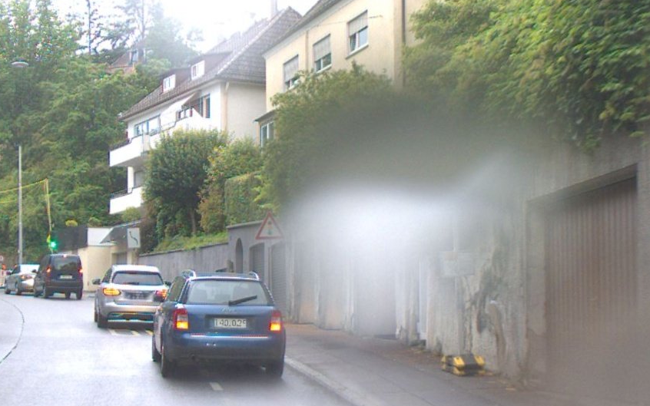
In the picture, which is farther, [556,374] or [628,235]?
[556,374]

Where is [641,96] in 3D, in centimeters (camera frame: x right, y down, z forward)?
(303, -97, 1209)

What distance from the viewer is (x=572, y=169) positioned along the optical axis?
47.6 ft

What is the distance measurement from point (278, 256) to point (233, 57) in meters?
33.4

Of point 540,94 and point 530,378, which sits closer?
point 540,94

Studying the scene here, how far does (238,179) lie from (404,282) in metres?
23.3

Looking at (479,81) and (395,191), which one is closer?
(479,81)

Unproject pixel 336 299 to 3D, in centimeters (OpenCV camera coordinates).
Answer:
(26, 214, 2876)

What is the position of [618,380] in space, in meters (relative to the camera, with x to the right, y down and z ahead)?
(3.22, 1.86, 13.71)

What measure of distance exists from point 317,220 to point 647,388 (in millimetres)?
15397

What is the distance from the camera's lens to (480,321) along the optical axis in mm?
18016

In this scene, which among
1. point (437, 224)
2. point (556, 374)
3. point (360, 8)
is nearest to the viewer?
point (556, 374)

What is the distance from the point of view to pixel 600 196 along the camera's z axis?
1423 centimetres

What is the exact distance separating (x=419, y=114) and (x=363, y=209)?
7.32ft

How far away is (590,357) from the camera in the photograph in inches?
569

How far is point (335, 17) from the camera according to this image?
161 ft

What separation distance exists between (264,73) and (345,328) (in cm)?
4014

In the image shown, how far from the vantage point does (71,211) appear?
78181 mm

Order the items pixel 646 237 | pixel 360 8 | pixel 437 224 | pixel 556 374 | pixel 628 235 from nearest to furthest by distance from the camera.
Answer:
1. pixel 646 237
2. pixel 628 235
3. pixel 556 374
4. pixel 437 224
5. pixel 360 8

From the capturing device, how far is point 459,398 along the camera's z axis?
14602mm

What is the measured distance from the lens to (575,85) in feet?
42.7

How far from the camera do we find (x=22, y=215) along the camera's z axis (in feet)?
250

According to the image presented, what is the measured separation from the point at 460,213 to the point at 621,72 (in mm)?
5950
